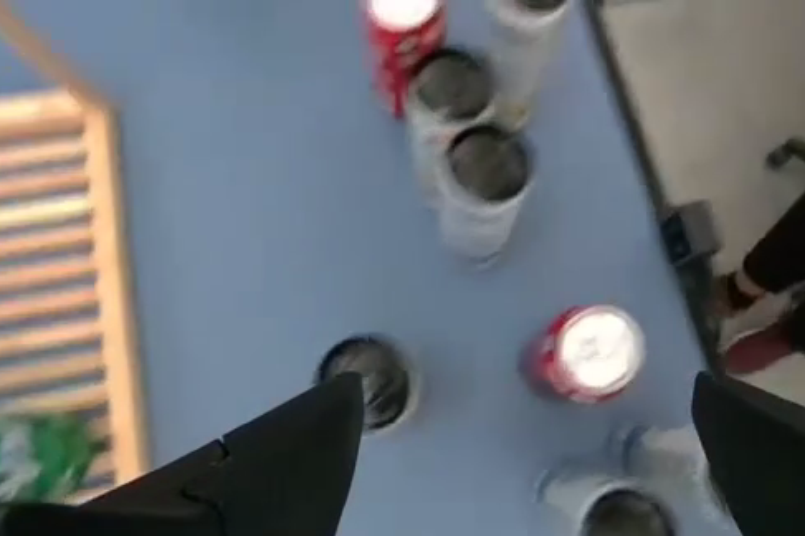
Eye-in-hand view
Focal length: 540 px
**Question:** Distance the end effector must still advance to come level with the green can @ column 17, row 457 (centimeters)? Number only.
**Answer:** 17.9

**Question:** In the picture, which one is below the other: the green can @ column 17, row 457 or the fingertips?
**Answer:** the green can @ column 17, row 457

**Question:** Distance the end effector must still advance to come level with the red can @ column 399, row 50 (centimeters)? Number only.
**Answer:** 34.1

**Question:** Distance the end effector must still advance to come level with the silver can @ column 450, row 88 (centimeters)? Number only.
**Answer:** 26.4

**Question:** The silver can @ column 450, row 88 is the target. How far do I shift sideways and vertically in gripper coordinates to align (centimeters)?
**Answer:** left by 2.9 and up by 6.7

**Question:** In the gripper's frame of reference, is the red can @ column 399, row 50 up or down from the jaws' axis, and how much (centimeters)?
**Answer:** up by 9.7

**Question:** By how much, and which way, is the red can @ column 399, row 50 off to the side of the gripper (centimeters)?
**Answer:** left by 7.1

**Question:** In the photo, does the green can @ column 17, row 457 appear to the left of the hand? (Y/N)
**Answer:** Y

